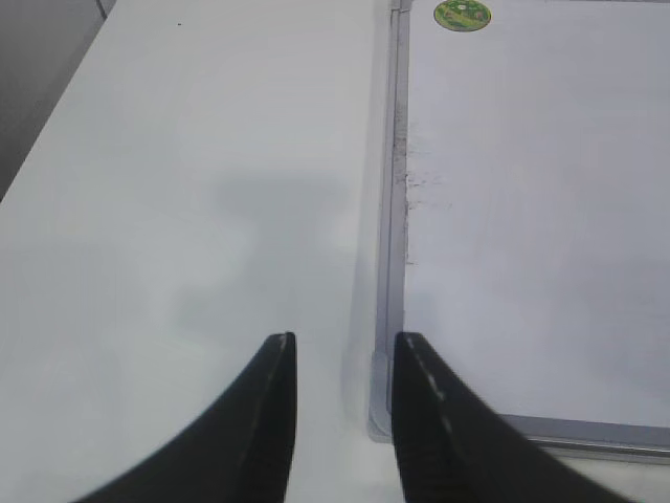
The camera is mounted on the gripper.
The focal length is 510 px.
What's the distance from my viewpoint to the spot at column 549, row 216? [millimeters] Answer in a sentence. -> From the lens, the spot at column 549, row 216 is about 375mm away.
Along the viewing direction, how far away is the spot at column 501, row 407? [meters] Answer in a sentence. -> The spot at column 501, row 407 appears at a camera distance of 0.301m.
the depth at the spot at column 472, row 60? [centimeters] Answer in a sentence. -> In camera coordinates, the spot at column 472, row 60 has a depth of 47.6cm.
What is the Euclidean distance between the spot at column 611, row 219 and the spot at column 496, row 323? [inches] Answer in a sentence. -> Going straight from the spot at column 611, row 219 to the spot at column 496, row 323 covers 4.9in.
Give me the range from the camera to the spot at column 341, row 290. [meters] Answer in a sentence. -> In camera coordinates, the spot at column 341, row 290 has a depth of 0.351m.
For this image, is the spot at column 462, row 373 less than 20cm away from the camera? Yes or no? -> No
